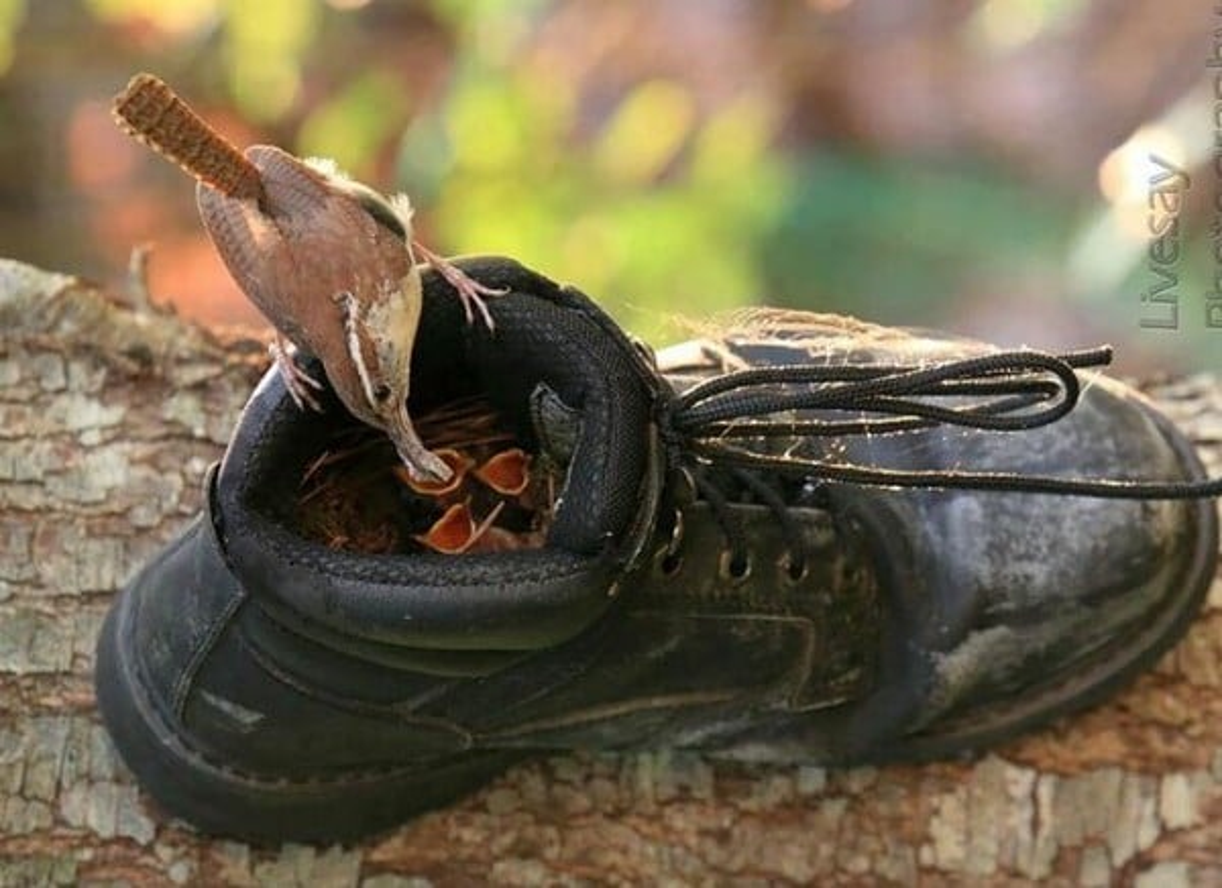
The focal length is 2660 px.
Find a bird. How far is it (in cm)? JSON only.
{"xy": [312, 261], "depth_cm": 65.1}
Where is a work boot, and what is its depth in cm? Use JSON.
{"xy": [650, 561], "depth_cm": 68.5}
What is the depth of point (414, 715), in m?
0.69
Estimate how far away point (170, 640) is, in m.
0.69
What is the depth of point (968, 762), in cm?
75.5
